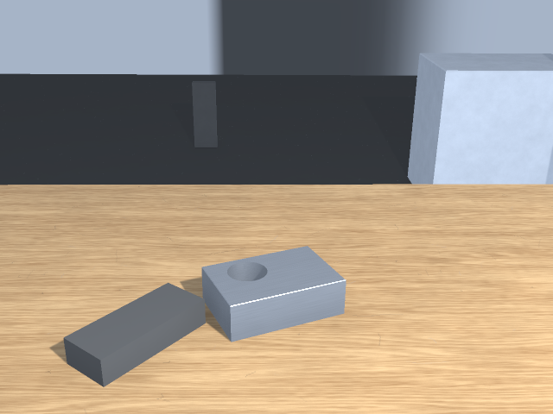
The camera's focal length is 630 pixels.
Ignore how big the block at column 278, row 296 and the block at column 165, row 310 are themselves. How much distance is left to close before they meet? 0.9 cm
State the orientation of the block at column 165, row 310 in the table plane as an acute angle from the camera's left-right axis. 52°
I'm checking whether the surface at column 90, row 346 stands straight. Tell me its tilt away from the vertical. 90°
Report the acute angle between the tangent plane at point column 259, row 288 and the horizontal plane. 0°
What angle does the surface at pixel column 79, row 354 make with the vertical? 1°
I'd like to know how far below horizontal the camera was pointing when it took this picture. 23°
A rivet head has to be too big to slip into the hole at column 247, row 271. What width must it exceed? 3.2 cm
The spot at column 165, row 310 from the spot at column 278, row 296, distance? 8.3 cm
